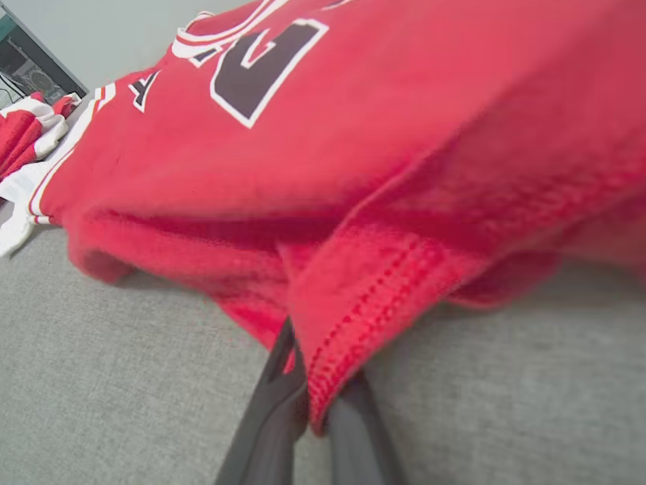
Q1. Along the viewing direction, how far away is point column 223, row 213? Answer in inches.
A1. 3.9

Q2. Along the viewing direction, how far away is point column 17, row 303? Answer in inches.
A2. 8.1

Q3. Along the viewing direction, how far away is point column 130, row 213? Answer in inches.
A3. 4.7

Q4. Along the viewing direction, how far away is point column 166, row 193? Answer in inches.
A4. 4.3

